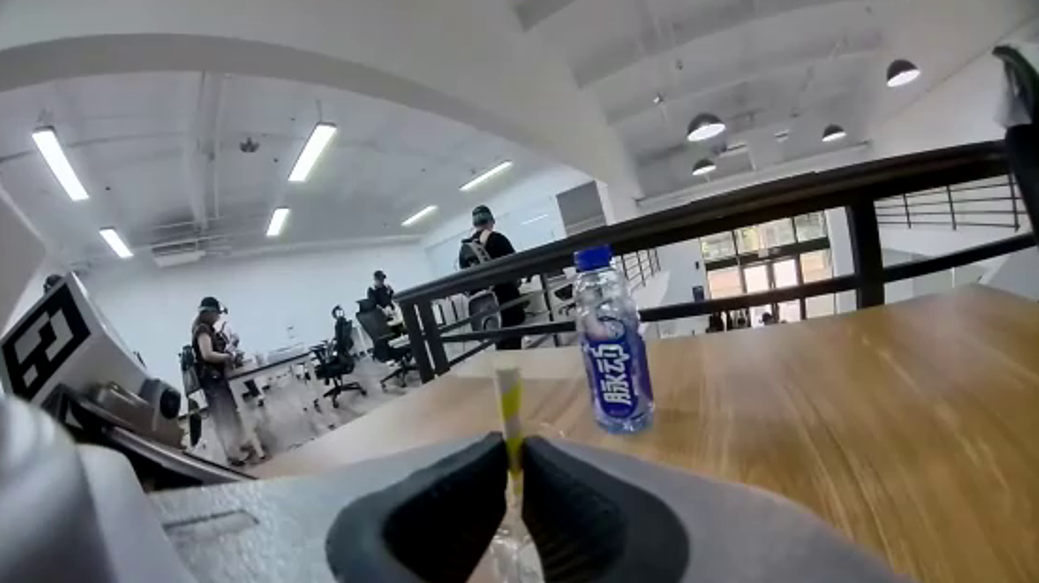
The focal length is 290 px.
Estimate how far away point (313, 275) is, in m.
5.323
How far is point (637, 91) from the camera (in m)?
3.803
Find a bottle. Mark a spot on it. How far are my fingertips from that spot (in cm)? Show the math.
Where the fingertips would meet: pixel (492, 430), depth ≈ 10.7 cm
Bottle: pixel (612, 339), depth ≈ 27.5 cm
Forward = object depth - fingertip depth = 27.5 - 10.7 = 16.8 cm
Right of the fingertips ≈ 11.0 cm
Down from the fingertips ≈ -0.9 cm
Total distance = √(forward² + right² + down²) = √(16.8² + 11.0² + (-0.9)²) = 20.1 cm
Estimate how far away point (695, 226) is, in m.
0.555
